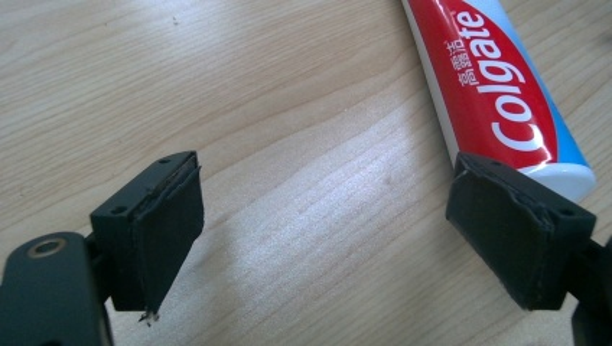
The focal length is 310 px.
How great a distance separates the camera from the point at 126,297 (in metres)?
0.07

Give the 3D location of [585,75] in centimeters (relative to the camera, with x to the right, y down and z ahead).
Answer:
(14.5, -5.1, 16.1)

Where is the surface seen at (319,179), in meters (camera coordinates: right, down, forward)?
(0.006, 0.003, 0.130)

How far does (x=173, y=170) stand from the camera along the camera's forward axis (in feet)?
0.28

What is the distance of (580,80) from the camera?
0.525 ft

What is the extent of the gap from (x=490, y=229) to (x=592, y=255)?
0.02m

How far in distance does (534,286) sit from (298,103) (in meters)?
0.11

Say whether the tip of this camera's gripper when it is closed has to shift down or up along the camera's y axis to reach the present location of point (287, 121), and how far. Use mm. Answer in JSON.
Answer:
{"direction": "up", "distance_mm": 19}

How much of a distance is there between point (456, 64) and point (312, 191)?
76 mm

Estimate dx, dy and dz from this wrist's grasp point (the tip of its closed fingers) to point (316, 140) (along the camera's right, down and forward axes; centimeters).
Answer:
(0.0, -1.0, 3.1)

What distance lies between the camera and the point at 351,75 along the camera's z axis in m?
0.16

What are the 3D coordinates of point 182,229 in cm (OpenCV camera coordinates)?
(-3.4, 1.6, 8.6)

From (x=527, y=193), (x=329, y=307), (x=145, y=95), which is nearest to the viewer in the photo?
(x=527, y=193)

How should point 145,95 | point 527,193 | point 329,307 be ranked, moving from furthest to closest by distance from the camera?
1. point 145,95
2. point 329,307
3. point 527,193

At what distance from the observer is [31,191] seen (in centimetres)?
12.3

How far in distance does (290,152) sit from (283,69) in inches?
1.85

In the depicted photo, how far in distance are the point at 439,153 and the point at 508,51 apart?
0.151ft

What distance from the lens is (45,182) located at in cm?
12.5

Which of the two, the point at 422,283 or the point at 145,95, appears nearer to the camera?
the point at 422,283

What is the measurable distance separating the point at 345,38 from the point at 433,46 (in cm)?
4.9

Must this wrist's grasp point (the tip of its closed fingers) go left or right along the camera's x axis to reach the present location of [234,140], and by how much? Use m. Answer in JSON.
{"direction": "left", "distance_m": 0.036}

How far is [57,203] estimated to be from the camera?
12.1 cm

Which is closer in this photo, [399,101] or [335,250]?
[335,250]

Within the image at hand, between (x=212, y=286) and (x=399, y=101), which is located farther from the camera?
(x=399, y=101)

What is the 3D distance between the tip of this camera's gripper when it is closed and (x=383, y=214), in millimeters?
38

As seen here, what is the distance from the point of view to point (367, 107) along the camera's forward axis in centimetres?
14.7

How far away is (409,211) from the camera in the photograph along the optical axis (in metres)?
0.13
